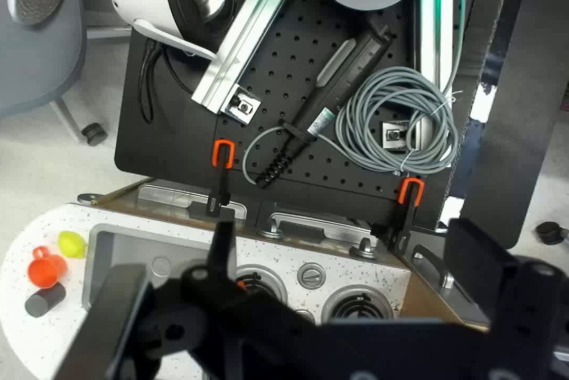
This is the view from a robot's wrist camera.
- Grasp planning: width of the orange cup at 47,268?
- roughly 0.057 m
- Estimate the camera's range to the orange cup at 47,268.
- roughly 0.712 m
